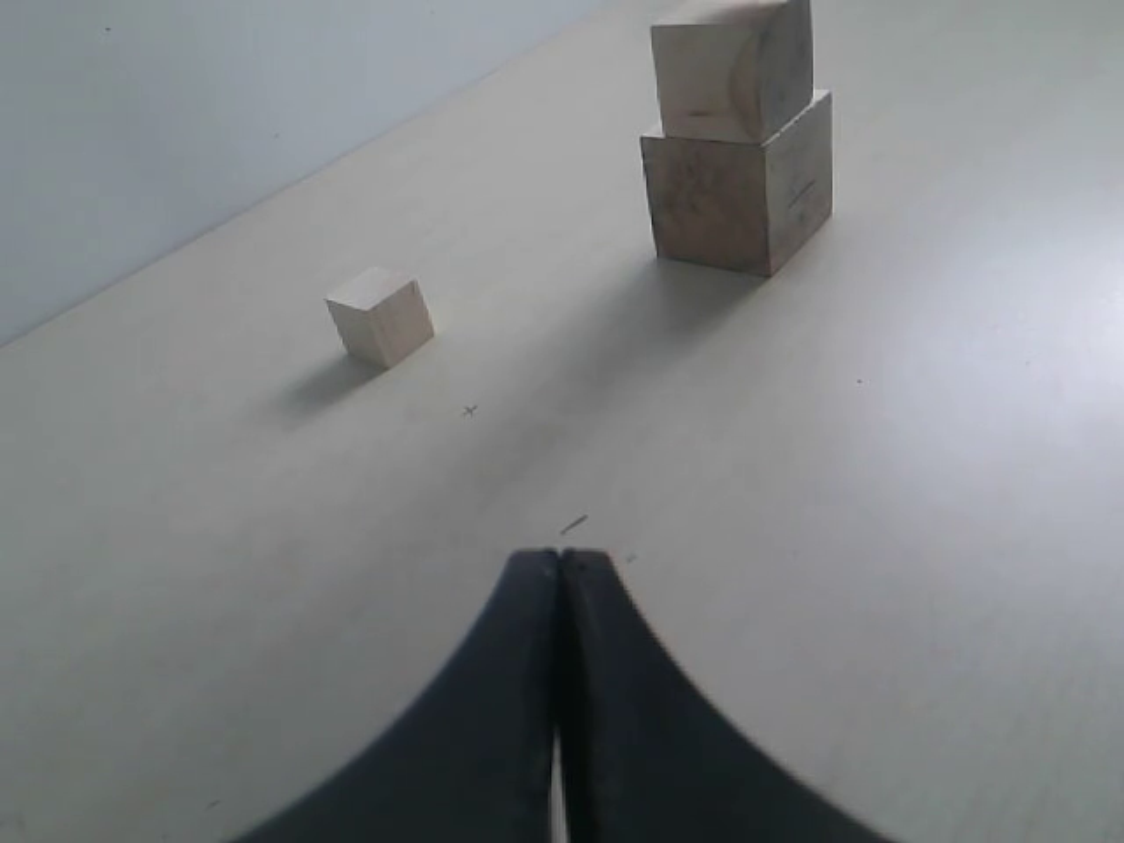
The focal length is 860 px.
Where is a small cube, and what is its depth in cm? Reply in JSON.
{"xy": [381, 317], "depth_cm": 46.3}
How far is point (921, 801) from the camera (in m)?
0.242
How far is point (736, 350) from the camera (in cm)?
41.9
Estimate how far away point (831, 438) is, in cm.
35.7
